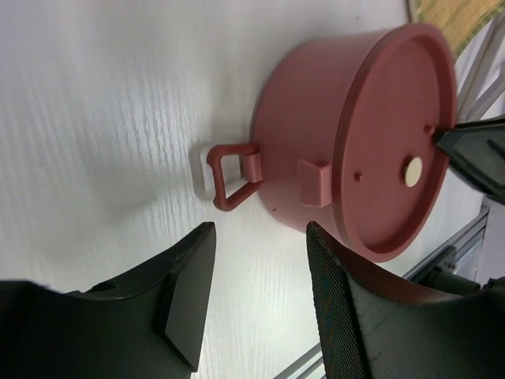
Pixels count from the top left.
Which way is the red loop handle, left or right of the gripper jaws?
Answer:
left
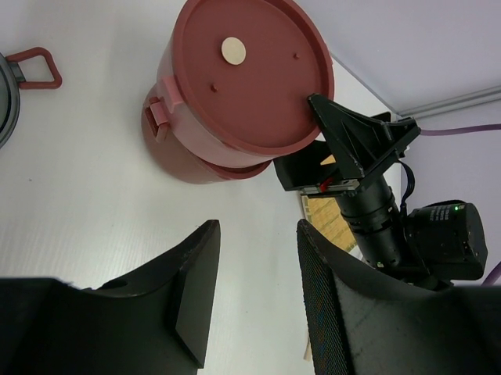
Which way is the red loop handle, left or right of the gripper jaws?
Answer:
left
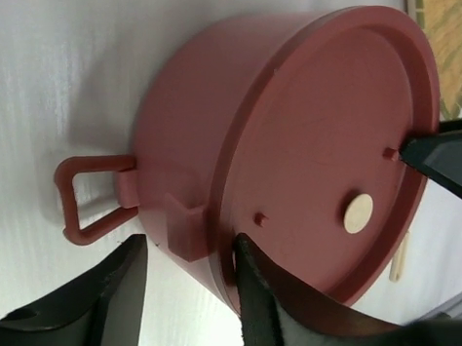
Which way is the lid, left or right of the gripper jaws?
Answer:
right
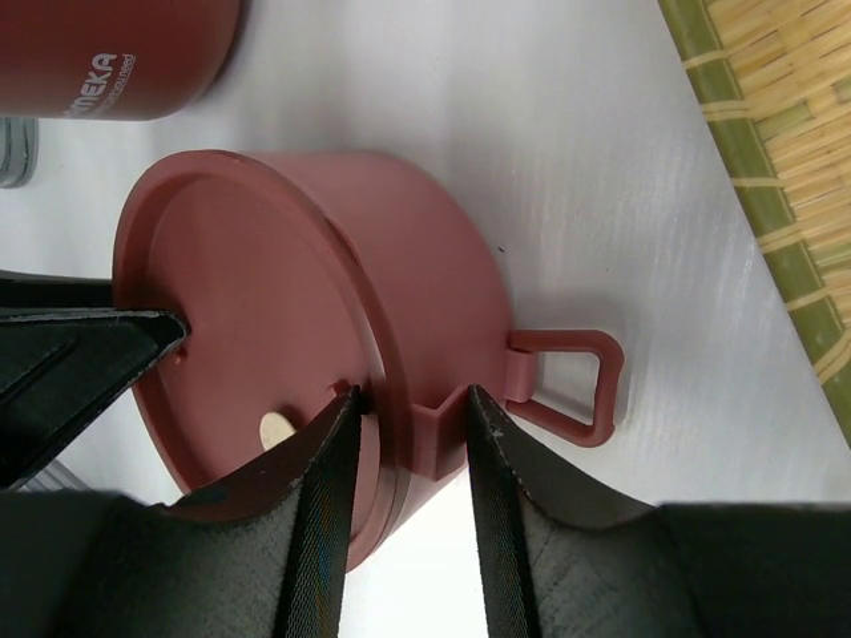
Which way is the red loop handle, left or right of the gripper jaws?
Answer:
right
